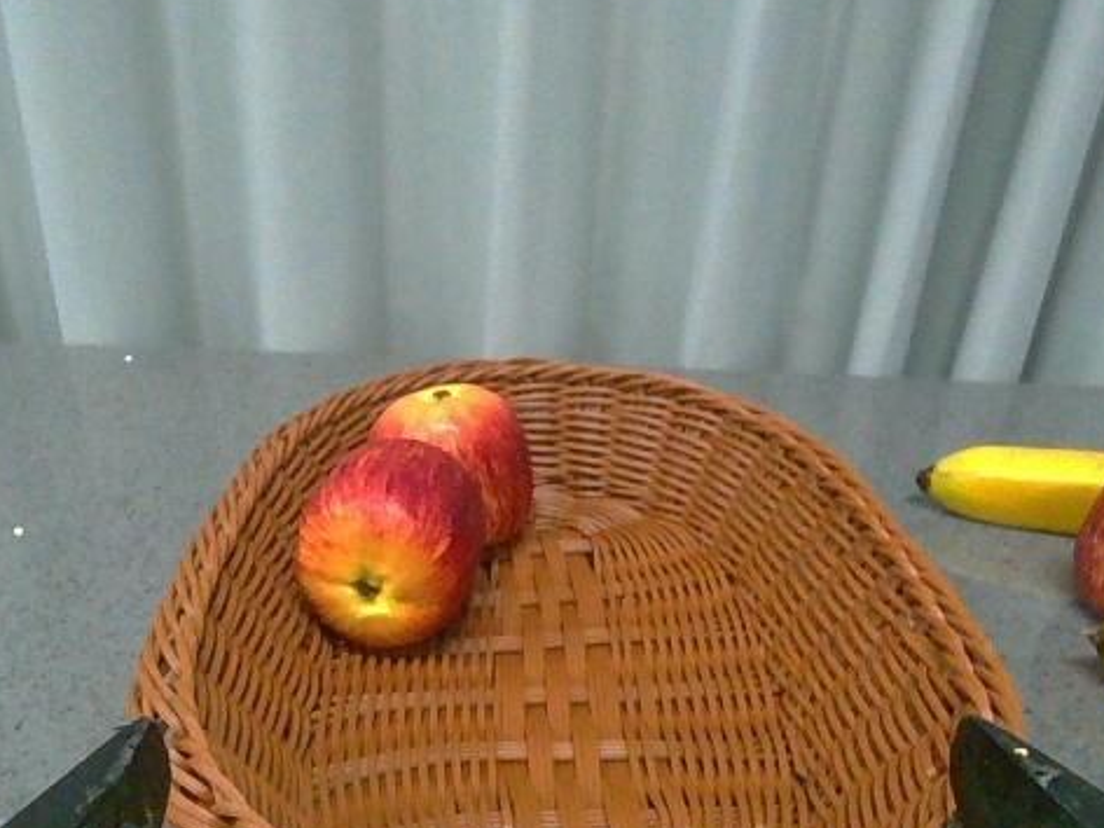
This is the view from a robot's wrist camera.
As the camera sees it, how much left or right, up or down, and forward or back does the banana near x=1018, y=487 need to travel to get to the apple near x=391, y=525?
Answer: Left: 29.4cm, down: 2.0cm and back: 13.9cm.
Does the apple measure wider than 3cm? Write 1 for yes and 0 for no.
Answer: 1
